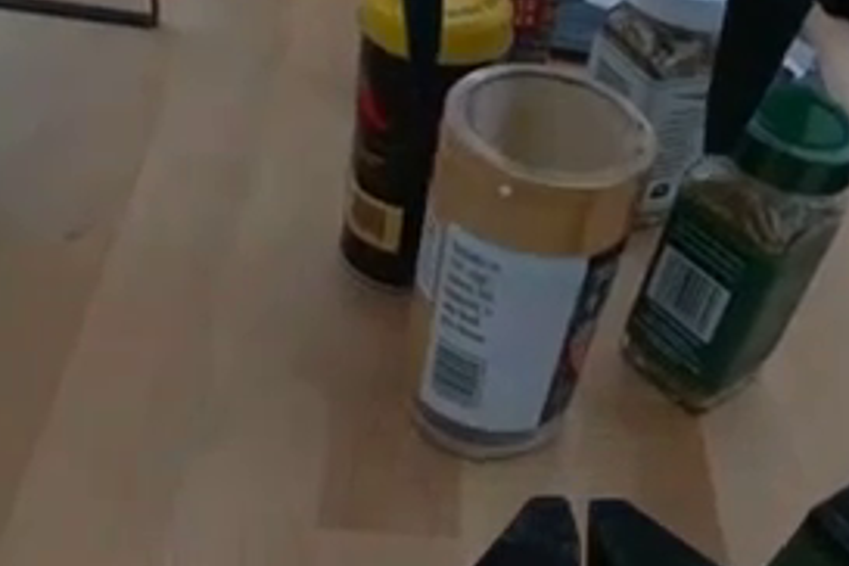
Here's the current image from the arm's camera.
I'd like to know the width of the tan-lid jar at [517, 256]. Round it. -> 5 centimeters
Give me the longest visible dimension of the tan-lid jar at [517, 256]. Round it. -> 12 centimeters
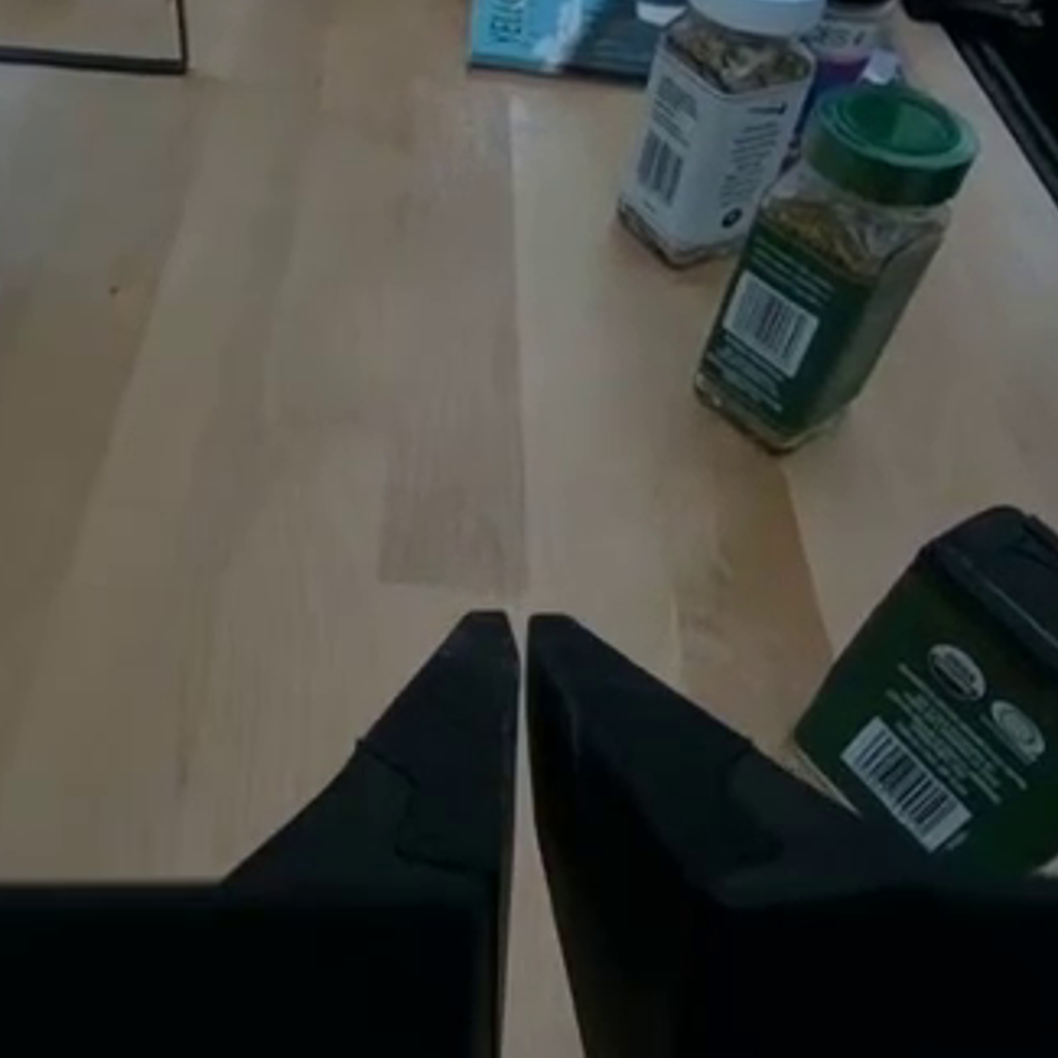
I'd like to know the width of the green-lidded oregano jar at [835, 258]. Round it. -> 5 centimeters
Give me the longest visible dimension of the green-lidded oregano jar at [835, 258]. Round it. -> 11 centimeters
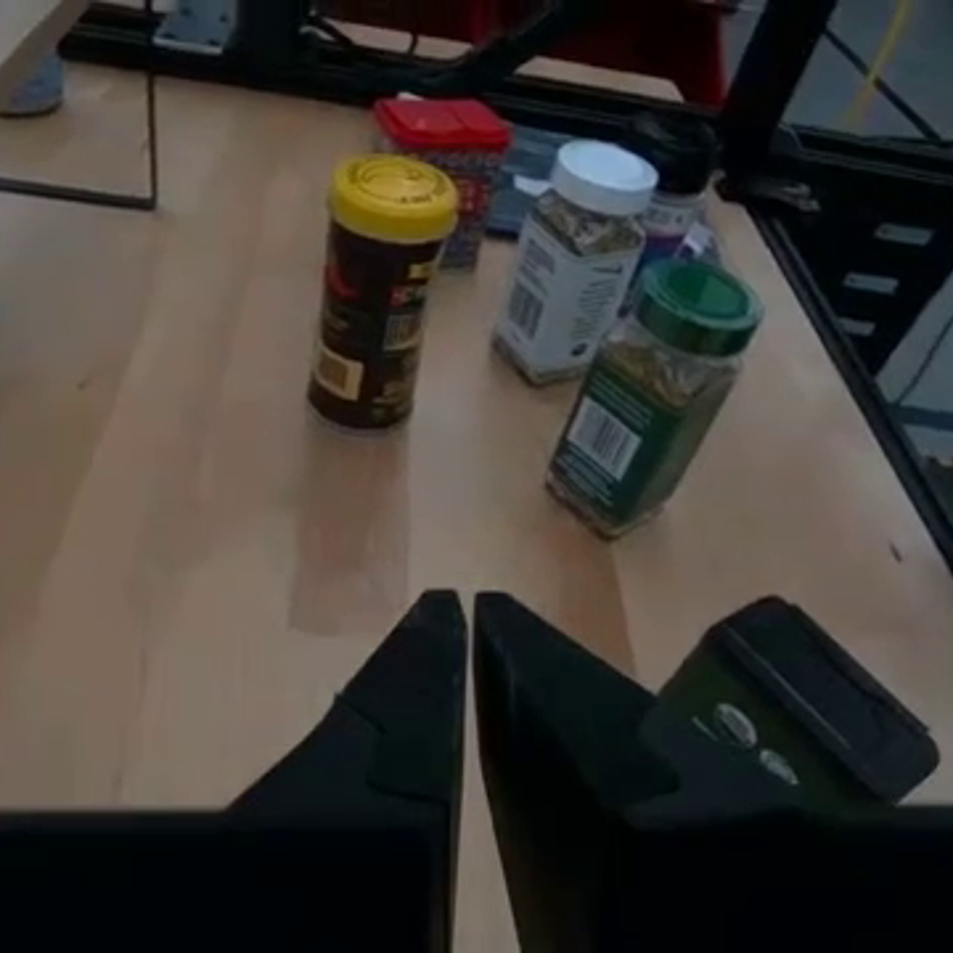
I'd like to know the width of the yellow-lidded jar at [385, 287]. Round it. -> 4 centimeters
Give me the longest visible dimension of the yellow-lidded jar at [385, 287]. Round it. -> 11 centimeters
